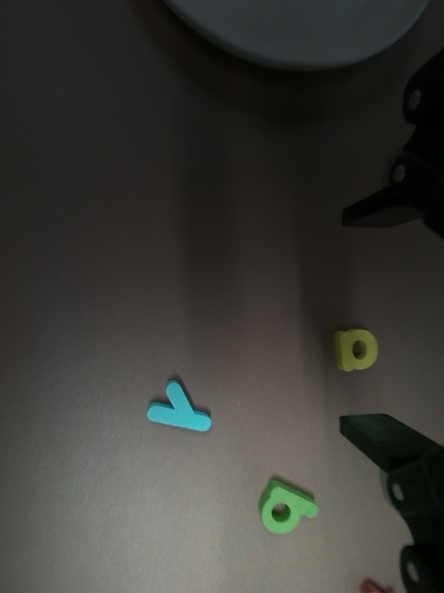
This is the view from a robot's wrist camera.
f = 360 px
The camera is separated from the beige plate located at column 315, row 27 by 8.4 inches.
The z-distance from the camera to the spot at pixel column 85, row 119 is 7.6 inches.
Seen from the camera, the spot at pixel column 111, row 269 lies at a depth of 7.6 inches.
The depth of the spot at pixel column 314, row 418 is 8.5 inches.
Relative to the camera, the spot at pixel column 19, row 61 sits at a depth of 7.3 inches.
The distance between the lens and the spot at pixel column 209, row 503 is 8.0 inches.
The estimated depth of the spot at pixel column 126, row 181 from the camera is 7.7 inches.
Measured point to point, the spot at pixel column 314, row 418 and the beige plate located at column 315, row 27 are 9.3 inches apart.
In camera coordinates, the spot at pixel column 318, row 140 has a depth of 8.7 inches.
